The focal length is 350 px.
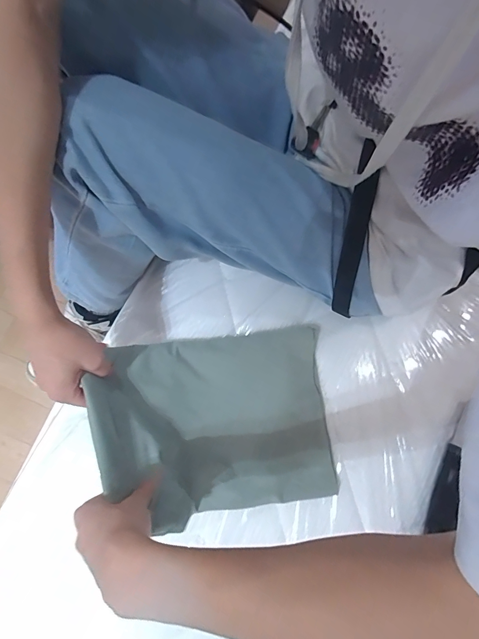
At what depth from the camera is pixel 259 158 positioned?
0.351 metres

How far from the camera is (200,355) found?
1.525ft

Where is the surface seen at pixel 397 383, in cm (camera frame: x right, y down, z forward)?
(22.4, 9.1, 49.2)

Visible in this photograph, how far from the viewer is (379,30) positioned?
0.192 metres

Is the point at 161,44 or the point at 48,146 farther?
the point at 161,44

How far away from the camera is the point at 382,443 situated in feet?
1.560

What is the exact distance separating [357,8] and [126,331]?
1.420 feet

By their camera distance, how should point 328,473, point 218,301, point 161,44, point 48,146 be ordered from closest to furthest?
point 48,146 < point 161,44 < point 328,473 < point 218,301

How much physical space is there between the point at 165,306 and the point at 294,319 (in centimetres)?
19.2

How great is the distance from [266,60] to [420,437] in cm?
51.0

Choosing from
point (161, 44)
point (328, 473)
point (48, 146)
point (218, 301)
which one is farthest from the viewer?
point (218, 301)

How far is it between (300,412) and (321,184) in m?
0.289

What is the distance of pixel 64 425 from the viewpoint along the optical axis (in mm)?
481

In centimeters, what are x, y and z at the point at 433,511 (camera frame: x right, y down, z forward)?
(24.1, 23.8, 43.0)

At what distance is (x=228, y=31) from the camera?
1.188 feet

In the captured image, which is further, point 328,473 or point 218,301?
point 218,301

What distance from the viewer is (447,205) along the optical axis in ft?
0.790

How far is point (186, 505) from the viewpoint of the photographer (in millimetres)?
394

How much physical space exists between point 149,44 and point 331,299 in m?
0.344

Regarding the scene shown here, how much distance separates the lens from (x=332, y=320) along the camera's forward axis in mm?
521

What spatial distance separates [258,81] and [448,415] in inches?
19.33

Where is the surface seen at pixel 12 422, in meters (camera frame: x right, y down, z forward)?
(-0.601, 0.272, 0.922)

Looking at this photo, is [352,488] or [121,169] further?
[352,488]
